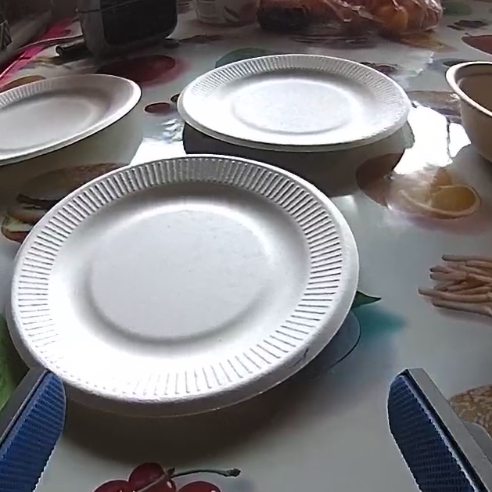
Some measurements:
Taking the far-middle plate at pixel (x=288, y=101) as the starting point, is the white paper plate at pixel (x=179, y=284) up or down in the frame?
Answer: down
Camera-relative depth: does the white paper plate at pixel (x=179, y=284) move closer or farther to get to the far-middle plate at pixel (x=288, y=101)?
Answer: farther
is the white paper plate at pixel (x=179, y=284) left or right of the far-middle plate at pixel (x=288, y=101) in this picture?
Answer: left
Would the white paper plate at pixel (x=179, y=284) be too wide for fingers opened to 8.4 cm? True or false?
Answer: true
